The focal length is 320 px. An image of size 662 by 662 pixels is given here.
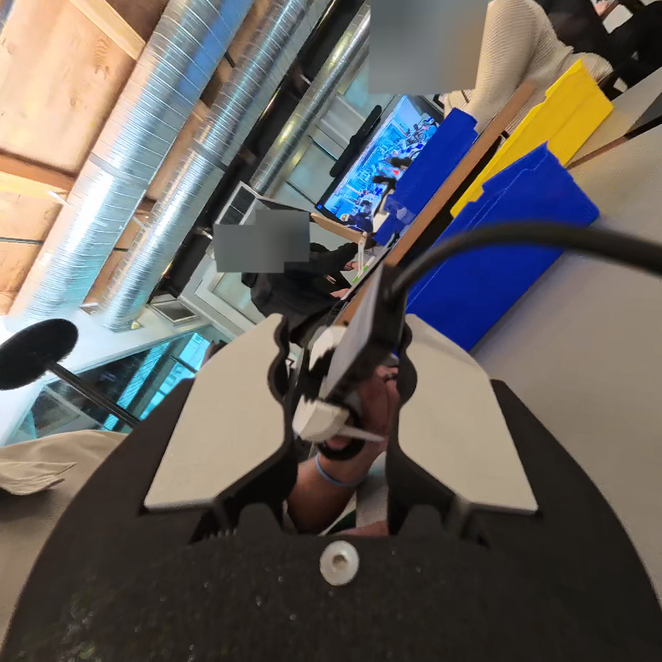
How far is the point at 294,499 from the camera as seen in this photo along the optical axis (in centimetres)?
40.2

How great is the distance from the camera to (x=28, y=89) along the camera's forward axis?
2.29 meters

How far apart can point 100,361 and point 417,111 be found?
14.078 ft

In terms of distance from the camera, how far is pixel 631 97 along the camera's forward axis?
51.7cm

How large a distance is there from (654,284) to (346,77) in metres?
5.47

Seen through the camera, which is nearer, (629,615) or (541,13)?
(629,615)

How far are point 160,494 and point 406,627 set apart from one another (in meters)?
0.05

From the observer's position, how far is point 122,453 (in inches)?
2.80

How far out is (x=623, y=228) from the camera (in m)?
0.30

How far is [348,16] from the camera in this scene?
4.12 meters

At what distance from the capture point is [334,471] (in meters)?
0.35

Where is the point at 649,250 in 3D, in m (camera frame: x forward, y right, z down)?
(0.056, 0.057, -0.014)

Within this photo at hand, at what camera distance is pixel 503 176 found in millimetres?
463

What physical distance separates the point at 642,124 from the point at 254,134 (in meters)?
4.75

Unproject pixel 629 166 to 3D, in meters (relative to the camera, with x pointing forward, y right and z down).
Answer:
(0.372, 0.353, -0.193)

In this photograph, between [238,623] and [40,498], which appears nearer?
[238,623]

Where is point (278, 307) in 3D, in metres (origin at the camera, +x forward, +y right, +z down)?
(1.710, -0.273, -0.117)

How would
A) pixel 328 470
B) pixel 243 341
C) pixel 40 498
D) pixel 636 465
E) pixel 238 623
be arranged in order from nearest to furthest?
1. pixel 238 623
2. pixel 243 341
3. pixel 636 465
4. pixel 40 498
5. pixel 328 470

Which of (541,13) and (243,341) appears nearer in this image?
(243,341)

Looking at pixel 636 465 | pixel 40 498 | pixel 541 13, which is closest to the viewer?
pixel 636 465

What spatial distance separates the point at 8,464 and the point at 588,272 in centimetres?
57.3

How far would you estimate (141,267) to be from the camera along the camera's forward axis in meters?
3.52

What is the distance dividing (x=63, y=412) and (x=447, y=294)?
4.18 meters
